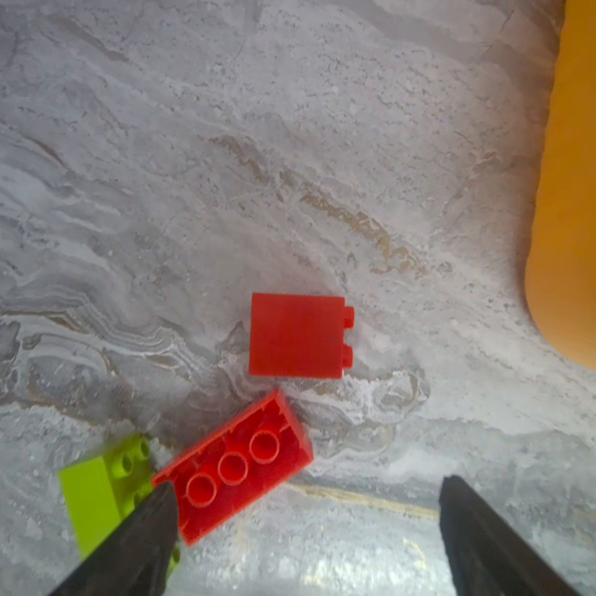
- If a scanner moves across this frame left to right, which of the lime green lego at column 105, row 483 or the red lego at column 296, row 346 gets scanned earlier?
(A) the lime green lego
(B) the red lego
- (A) the lime green lego
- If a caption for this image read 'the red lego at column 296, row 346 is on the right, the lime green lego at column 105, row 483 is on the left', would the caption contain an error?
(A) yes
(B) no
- (B) no
